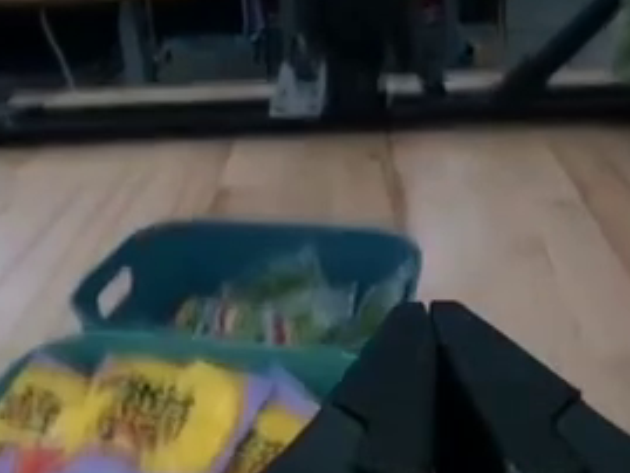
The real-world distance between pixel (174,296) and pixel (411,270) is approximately 130 mm.
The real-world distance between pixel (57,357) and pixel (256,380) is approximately 84 mm.
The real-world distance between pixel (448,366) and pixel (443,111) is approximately 642 mm.
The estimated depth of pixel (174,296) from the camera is 409 mm.
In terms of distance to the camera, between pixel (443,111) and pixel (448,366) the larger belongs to pixel (443,111).
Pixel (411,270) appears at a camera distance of 361 mm.
